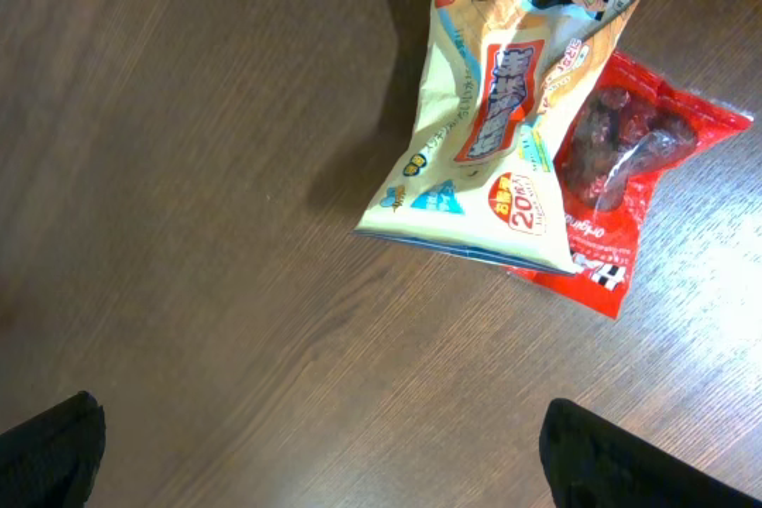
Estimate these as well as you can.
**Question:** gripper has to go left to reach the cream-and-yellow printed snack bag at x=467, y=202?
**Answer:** No

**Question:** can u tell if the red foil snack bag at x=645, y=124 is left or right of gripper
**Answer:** Looks like right.

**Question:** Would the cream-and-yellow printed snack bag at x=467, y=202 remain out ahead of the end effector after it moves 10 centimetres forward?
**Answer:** Yes

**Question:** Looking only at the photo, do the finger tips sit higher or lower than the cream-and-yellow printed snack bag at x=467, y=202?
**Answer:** In the photo, the finger tips appear lower than the cream-and-yellow printed snack bag at x=467, y=202.

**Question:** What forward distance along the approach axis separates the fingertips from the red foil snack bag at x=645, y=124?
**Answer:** About 0.219 metres, forward only.

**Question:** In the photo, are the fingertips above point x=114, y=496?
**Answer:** Yes.

